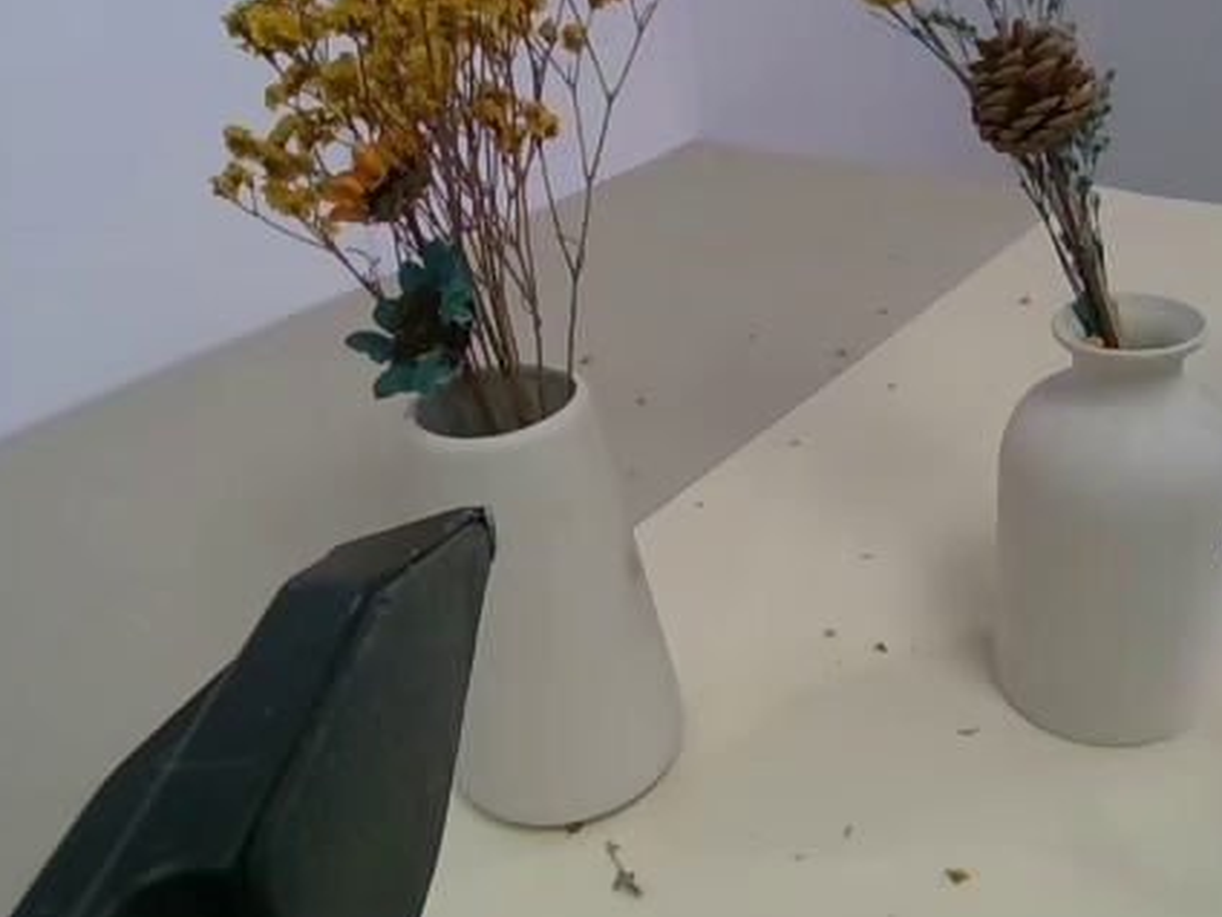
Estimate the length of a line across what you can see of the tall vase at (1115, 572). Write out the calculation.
Real size ≈ 14.6 cm
Endpoints: (1105, 745), (1131, 296)
Size in pixels = sqrt((1131 - 1105)^2 + (745 - 296)^2) = 450 px
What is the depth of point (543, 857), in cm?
35.7
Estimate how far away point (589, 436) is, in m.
0.324
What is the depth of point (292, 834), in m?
0.063
